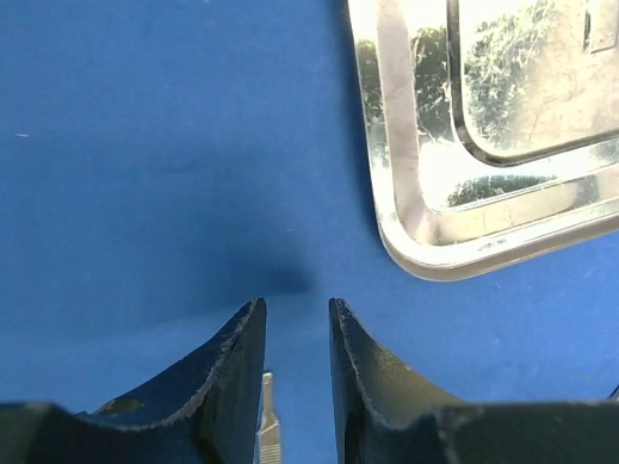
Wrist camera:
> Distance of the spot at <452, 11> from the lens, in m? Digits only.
0.143
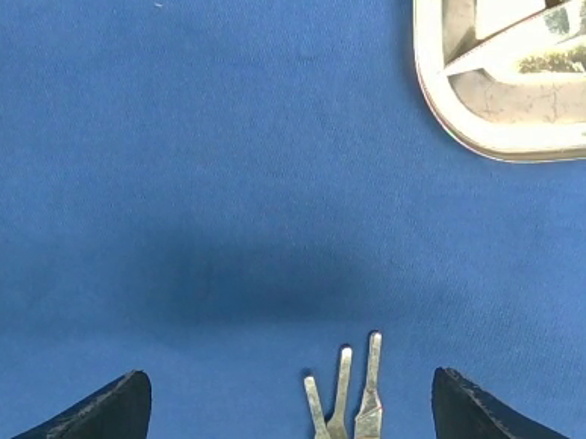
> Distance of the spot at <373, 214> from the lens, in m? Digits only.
0.182
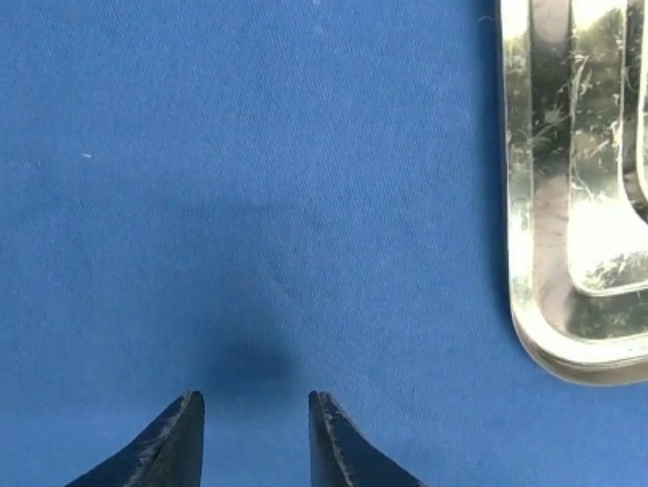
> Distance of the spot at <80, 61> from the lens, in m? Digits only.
0.141
